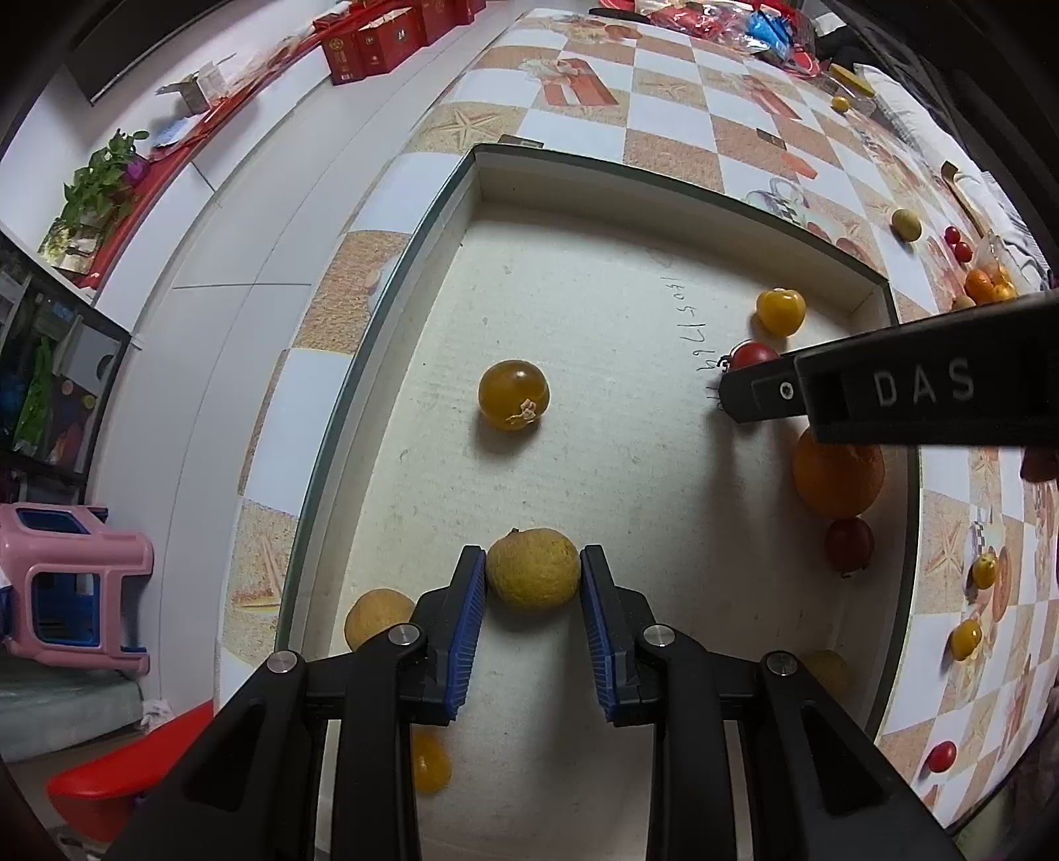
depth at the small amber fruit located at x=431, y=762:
10 centimeters
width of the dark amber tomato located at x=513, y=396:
2 centimeters
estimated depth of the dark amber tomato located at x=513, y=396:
13 centimeters
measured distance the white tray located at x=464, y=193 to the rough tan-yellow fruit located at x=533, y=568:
15 centimeters
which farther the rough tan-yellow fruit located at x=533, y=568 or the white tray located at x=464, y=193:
the white tray
